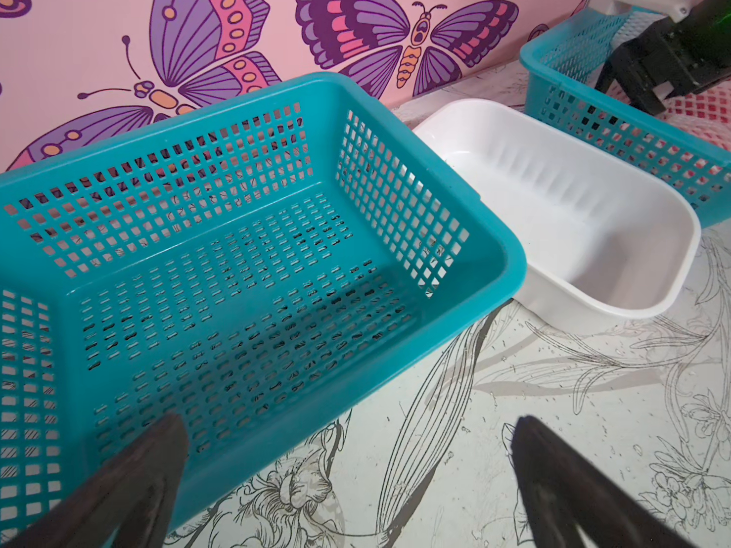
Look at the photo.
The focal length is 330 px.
- approach-axis distance from the gripper tips to the teal perforated plastic basket located at column 219, row 268 (m): 0.215
- the teal perforated plastic basket located at column 219, row 268 left-right relation to gripper: left
- the white tray located at column 605, row 227 left-right relation to gripper: right
